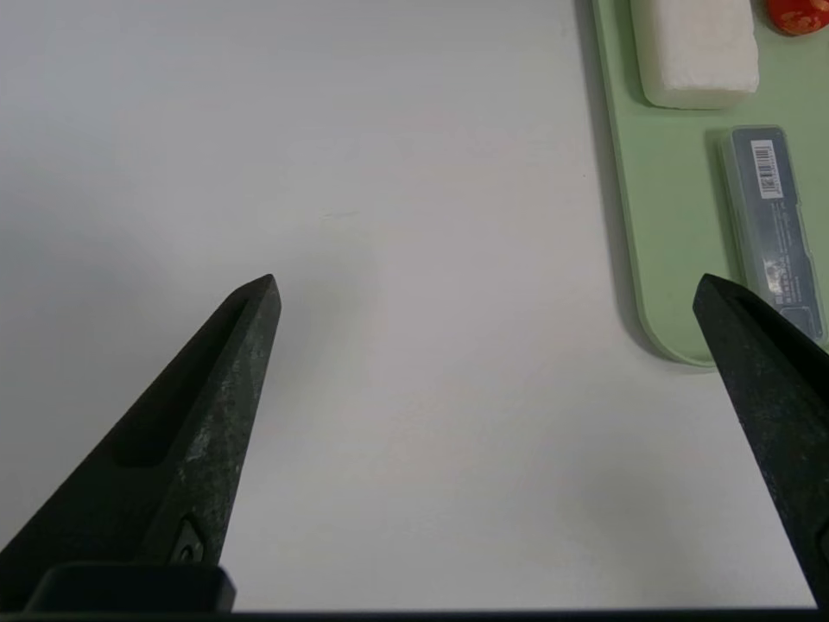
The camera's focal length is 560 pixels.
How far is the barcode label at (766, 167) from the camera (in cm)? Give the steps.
True size: about 3.5 cm
Edge pixels: (761, 140), (772, 199)
Size in the image = sqrt((772 - 761)^2 + (199 - 140)^2) = 60 px
Distance from the camera = focal length * true size / size in the image = 560 * 3.5 / 60 = 32.7 cm
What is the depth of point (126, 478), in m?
0.071
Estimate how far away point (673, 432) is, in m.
0.294
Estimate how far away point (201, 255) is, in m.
0.280
